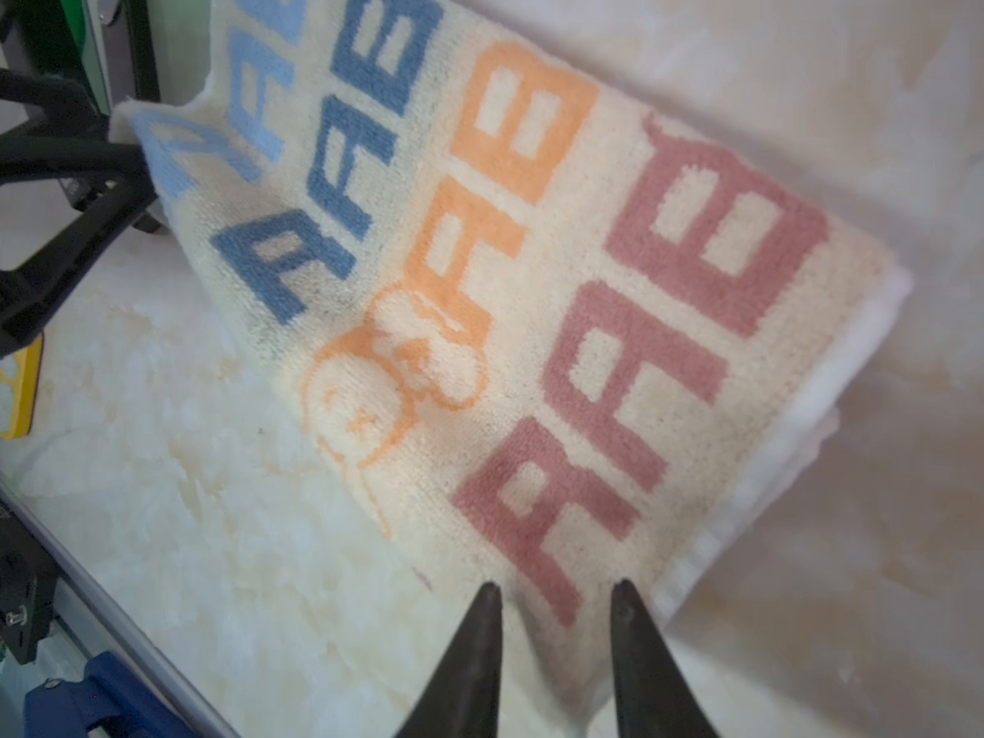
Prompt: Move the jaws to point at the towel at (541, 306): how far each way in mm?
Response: left 2 and up 50

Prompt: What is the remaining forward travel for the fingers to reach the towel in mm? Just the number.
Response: 50

